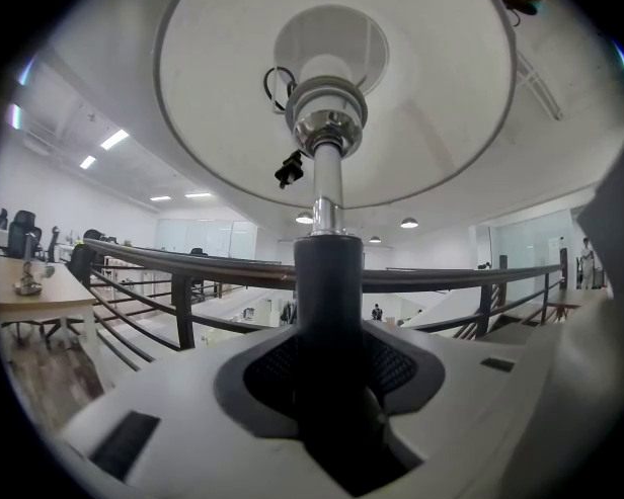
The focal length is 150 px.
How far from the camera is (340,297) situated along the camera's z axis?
8.2cm

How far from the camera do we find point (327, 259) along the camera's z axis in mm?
83

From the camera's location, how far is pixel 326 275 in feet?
0.273

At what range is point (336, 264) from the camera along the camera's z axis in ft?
0.272

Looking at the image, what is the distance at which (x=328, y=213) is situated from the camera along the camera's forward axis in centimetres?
8.9

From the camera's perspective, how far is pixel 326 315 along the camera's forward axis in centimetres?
8.2
